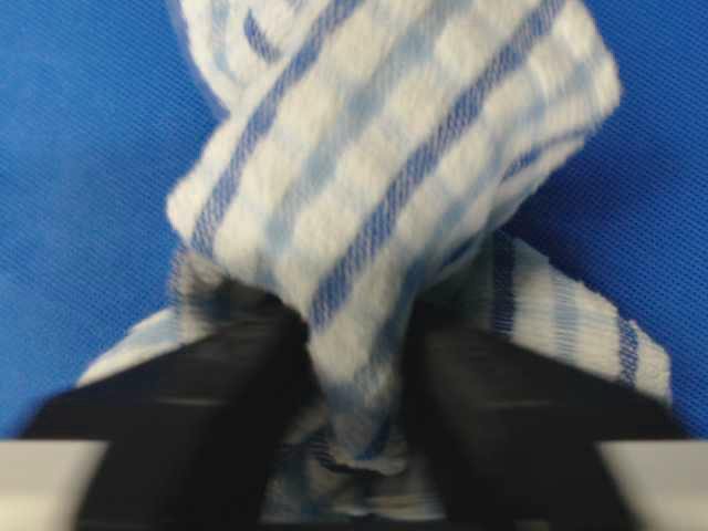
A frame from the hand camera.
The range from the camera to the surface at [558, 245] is 16 cm.
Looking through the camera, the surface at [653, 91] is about 16 cm away.
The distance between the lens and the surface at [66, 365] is 17 cm.
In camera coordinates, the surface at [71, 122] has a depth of 17 cm.
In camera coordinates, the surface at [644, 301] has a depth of 16 cm.
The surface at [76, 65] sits 17 cm from the camera.
